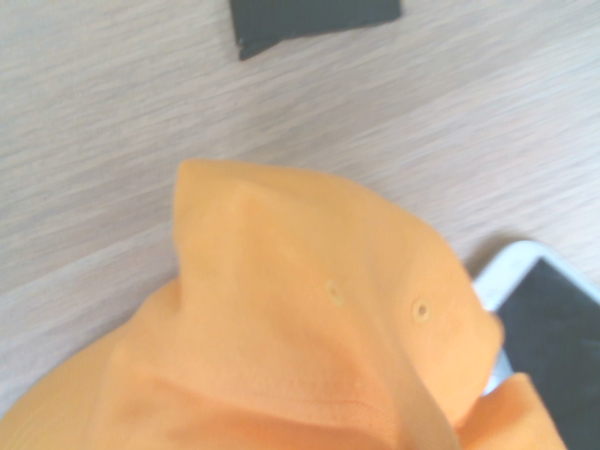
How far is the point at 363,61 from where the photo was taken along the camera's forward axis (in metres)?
0.236

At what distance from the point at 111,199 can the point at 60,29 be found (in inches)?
2.44

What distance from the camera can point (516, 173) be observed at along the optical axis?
25.5cm

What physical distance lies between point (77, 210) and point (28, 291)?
0.119ft

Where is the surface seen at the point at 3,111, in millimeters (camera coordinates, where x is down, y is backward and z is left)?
(-39, -205, 106)

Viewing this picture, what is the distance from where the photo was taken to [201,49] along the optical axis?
0.681ft

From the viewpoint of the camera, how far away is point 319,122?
234mm

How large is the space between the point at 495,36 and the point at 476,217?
79 mm

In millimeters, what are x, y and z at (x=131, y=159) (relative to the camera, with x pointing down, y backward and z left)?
(-22, -210, 62)

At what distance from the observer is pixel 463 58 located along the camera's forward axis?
246mm

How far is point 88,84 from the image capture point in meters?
0.205

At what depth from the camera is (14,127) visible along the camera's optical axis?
20.6 cm

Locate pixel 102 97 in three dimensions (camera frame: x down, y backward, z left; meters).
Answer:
(-0.044, -0.206, 0.071)

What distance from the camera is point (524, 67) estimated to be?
25.0 centimetres

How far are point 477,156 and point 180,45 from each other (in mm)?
134

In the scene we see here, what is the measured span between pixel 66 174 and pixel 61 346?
0.218 feet

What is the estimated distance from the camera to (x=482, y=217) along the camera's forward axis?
0.832ft
